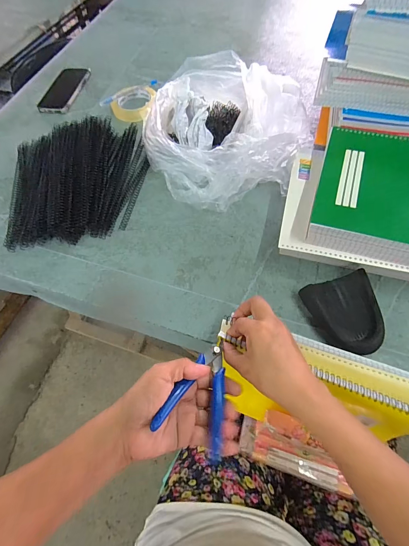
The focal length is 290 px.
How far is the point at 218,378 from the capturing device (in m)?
0.31

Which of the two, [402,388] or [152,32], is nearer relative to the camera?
[402,388]

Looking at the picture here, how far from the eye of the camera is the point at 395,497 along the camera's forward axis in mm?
250

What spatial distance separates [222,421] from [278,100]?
1.764ft

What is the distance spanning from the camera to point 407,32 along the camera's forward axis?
0.36 m

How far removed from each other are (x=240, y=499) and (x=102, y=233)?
47.6 centimetres

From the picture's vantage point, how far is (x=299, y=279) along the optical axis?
44.1cm

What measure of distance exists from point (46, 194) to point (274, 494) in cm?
62.6

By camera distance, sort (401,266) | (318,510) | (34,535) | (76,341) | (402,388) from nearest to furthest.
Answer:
1. (34,535)
2. (402,388)
3. (401,266)
4. (318,510)
5. (76,341)

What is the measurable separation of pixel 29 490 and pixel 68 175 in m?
0.47

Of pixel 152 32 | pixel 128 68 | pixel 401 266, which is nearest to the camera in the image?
pixel 401 266

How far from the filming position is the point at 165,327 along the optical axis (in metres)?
0.42

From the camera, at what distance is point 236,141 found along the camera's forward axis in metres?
0.50

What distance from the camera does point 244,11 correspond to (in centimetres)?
89.5

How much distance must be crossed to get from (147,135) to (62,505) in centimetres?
51.3

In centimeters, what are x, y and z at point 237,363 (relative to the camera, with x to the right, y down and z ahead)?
(3.6, 9.8, 31.4)

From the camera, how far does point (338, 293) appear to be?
401mm

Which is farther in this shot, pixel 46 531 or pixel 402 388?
pixel 402 388

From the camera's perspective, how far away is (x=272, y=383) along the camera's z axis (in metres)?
0.28

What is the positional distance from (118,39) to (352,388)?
1100 millimetres

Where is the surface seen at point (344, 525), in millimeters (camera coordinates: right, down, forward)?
(200, 360, 409)

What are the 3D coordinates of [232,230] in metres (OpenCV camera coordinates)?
(0.048, -0.074, 0.495)

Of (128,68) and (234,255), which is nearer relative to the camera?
(234,255)
